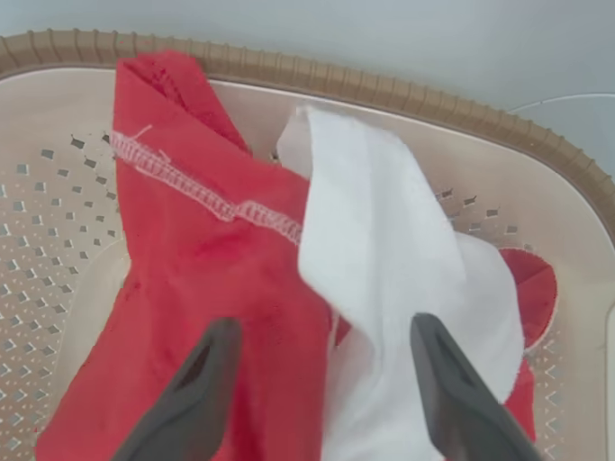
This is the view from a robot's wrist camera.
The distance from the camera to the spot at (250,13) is 0.15 meters.
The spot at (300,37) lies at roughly 0.16 meters from the camera.
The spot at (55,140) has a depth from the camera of 0.19 meters.
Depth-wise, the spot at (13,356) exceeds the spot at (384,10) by 0.08 meters.
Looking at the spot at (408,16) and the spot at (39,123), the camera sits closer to the spot at (408,16).
